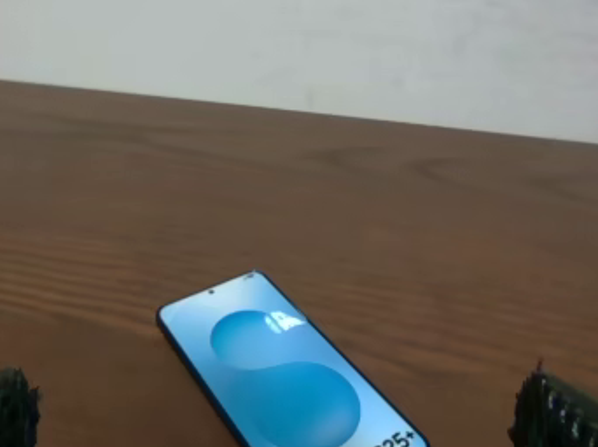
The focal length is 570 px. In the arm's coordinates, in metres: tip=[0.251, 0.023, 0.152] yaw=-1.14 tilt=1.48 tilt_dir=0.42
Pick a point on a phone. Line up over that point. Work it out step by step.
Phone: pixel (333, 444)
Going straight down, the gripper lands: below the image
Error right in the image ≈ 0.035 m
Error up in the image ≈ 0.105 m
Image right, in the arm's axes = (cos(yaw), sin(yaw)) = (cos(-1.14), sin(-1.14)) = (0.418, -0.909)
Image up, in the arm's axes = (-sin(yaw), cos(yaw)) = (0.909, 0.418)
Move = error right · image right + error up · image up = 0.035 · (0.418, -0.909) + 0.105 · (0.909, 0.418) = (0.110, 0.012) m
Target = tip + move = (0.251, 0.023) + (0.110, 0.012) = (0.361, 0.035) m
Length of the move = √(0.110² + 0.012²) = 0.111 m
Lined up already (within 0.02 m)? 0.111 ≥ 0.02, so no
